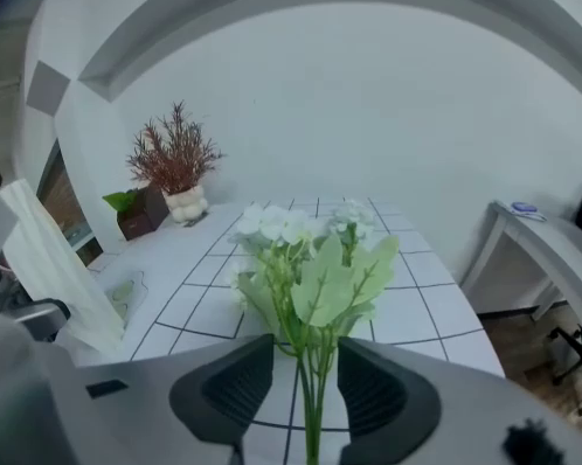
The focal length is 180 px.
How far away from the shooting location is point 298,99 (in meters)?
0.439

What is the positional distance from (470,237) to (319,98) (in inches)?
28.32

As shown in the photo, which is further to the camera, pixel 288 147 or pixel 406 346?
pixel 288 147

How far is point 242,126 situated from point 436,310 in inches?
25.13

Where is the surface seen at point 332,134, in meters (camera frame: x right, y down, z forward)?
(0.113, -0.281, 0.466)

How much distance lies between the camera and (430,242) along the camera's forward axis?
535 mm

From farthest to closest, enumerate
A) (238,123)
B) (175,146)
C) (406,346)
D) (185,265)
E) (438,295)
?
(238,123)
(175,146)
(185,265)
(438,295)
(406,346)

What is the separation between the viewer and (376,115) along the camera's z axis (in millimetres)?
408

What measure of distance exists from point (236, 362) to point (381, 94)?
0.594 m

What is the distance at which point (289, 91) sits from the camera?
433 mm

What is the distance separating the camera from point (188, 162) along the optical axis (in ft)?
1.304

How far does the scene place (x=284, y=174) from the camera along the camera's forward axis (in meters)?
0.558

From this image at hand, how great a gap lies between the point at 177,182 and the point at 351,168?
18.86 inches

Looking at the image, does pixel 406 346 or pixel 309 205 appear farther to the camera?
pixel 309 205

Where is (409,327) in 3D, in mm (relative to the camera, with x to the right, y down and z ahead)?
(120, 96, 141)

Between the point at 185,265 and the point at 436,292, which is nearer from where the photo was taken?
the point at 436,292

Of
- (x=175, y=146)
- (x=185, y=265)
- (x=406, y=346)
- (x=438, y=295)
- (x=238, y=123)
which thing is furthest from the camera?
(x=238, y=123)

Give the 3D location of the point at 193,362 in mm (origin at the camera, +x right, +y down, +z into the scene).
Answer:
(-45, 57, 62)

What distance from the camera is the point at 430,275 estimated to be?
0.193m

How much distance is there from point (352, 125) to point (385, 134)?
0.096 metres

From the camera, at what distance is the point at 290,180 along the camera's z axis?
0.563 metres

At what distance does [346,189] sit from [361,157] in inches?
4.29

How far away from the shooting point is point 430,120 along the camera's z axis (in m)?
0.367
